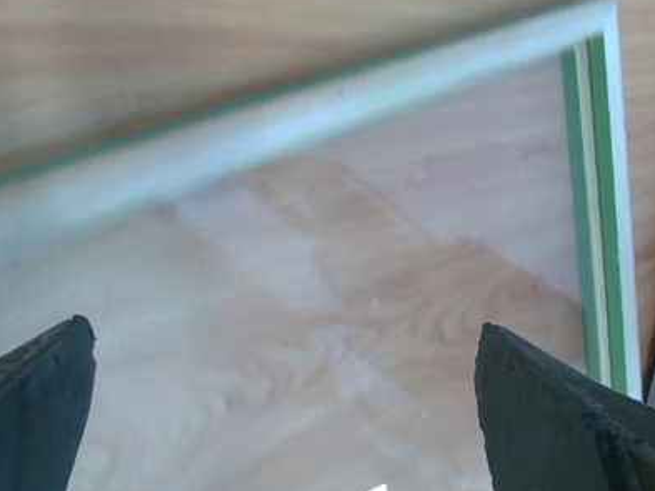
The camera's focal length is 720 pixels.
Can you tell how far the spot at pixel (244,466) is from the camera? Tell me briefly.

Measured from the camera, the spot at pixel (244,466) is 0.259 meters away.

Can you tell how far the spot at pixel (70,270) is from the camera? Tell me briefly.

Measured from the camera, the spot at pixel (70,270) is 0.207 meters away.

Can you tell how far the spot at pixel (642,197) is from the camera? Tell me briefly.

Measured from the camera, the spot at pixel (642,197) is 0.423 meters away.

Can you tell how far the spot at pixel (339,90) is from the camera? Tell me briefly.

Measured from the camera, the spot at pixel (339,90) is 0.239 meters away.

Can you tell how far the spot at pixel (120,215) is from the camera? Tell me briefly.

Measured from the camera, the spot at pixel (120,215) is 0.215 meters away.

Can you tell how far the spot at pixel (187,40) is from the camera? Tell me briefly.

Measured from the camera, the spot at pixel (187,40) is 0.222 meters away.

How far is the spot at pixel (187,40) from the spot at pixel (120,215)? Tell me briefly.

The distance from the spot at pixel (187,40) to the spot at pixel (120,215) is 0.058 meters.

